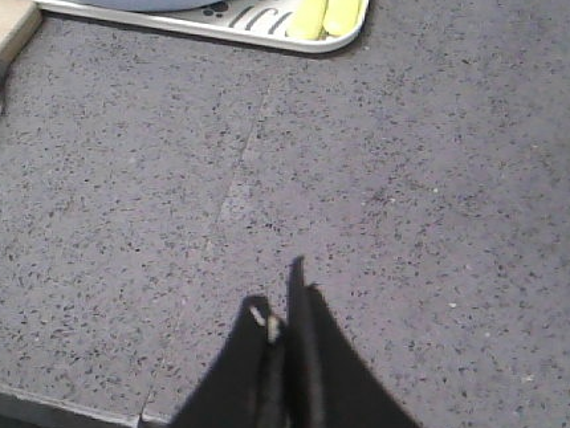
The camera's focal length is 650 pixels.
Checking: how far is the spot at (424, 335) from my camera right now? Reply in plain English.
Somewhere near 31.6 cm.

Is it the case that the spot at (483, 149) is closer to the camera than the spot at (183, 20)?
Yep

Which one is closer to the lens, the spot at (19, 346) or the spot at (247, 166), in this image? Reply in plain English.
the spot at (19, 346)

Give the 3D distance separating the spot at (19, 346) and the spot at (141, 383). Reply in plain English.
About 6.3 cm, straight-line.

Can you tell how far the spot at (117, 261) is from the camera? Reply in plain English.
Depth: 34.1 cm.

